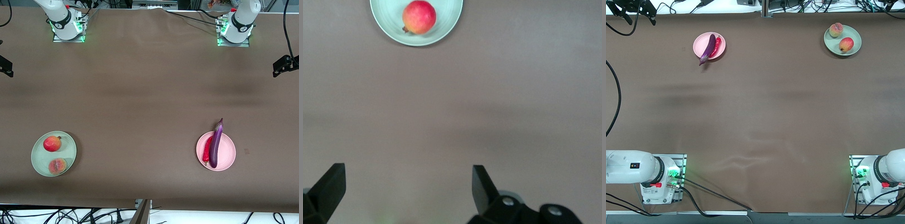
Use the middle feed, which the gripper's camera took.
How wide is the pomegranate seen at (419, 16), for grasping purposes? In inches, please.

3.1 in

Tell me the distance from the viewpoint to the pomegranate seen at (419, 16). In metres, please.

0.491 m

